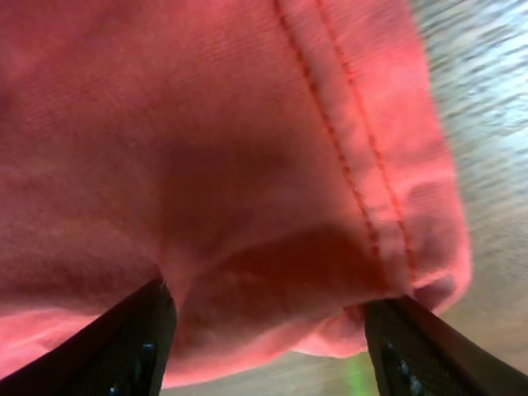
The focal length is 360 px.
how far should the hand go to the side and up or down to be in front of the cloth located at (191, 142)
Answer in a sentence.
The lateral and vertical move bringing the gripper in line with the cloth located at (191, 142) is 1.5 centimetres to the left and 5.1 centimetres up.

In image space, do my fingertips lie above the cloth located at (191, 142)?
No.

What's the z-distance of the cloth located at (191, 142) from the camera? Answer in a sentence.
The camera sees the cloth located at (191, 142) at a depth of 7.1 centimetres.

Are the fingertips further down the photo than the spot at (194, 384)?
No.

